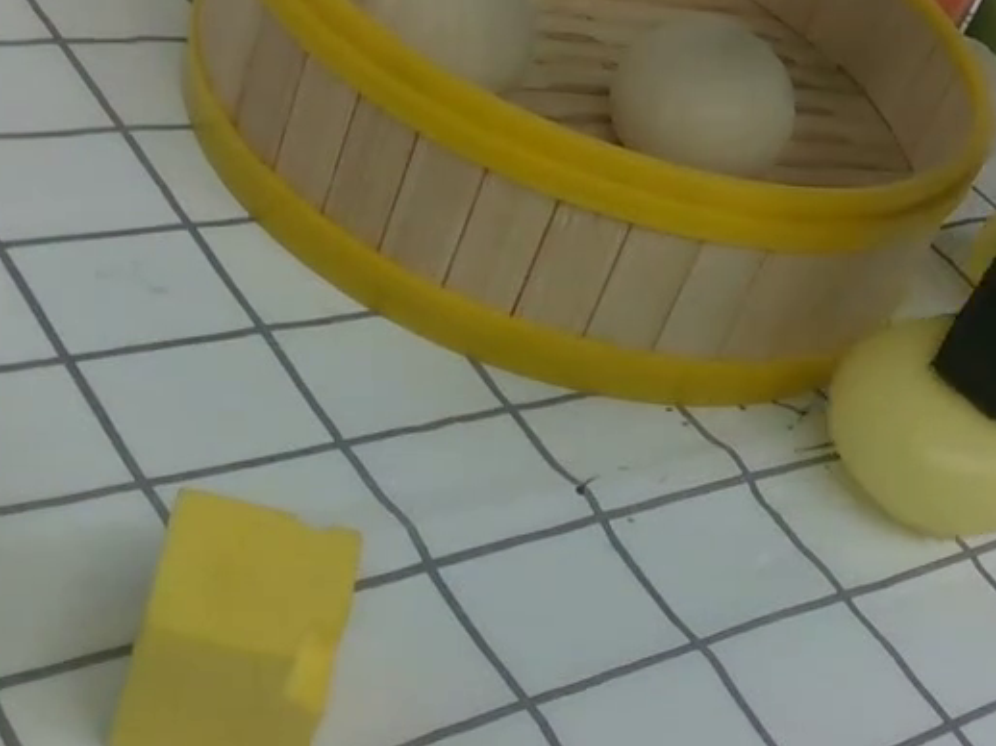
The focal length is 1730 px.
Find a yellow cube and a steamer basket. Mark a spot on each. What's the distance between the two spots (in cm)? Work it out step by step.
Yellow cube: at (224, 698), depth ~ 29.8 cm
Steamer basket: at (633, 275), depth ~ 40.9 cm
Gap across the image ~ 10.8 cm
Depth gap = 40.9 - 29.8 = 11.1 cm
Distance = sqrt(gap across the image**2 + depth gap**2) = sqrt(10.8**2 + 11.1**2) = 15.5 cm
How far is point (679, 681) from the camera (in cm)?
36.8
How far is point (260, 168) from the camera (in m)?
0.432
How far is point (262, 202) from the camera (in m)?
0.434
